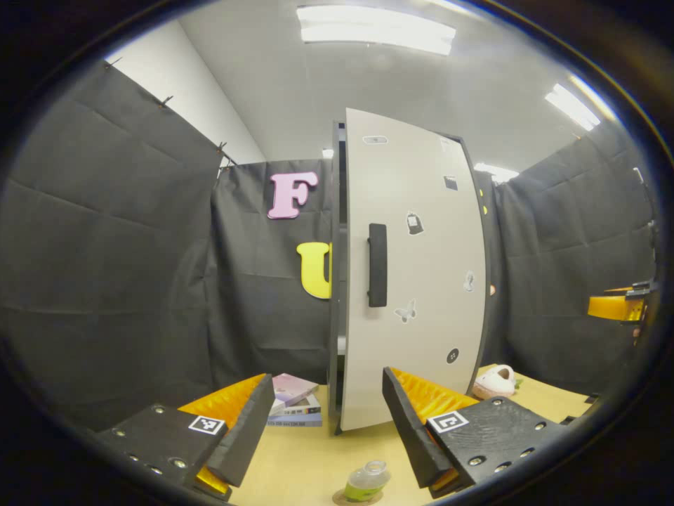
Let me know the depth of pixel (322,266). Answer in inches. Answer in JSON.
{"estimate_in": 45.9}
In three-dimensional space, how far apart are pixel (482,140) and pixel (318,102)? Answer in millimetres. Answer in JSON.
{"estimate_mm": 2201}
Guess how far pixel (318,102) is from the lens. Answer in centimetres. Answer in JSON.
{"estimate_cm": 218.6}
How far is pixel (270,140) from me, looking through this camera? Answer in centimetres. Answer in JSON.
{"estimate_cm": 291.4}
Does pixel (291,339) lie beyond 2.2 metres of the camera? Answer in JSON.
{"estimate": false}
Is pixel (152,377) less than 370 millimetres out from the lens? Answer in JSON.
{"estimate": false}
